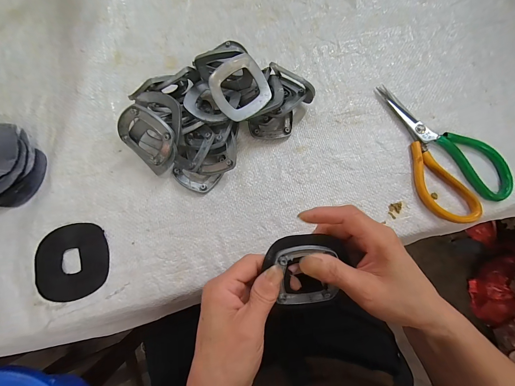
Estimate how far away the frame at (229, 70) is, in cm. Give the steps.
Edges: (223, 62), (254, 114)
Actual size: about 6.5 cm
Size in the image = sqrt((254 - 223)^2 + (114 - 62)^2) = 61 px
Focal length: about 240 px
Distance = focal length * actual size / size in the image = 240 * 6.5 / 61 = 25.6 cm
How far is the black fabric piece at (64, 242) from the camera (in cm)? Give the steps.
Edges: (71, 223), (71, 301)
Actual size: about 8.7 cm
Size in the image = 301 - 223 = 78 px
Distance = focal length * actual size / size in the image = 240 * 8.7 / 78 = 26.8 cm
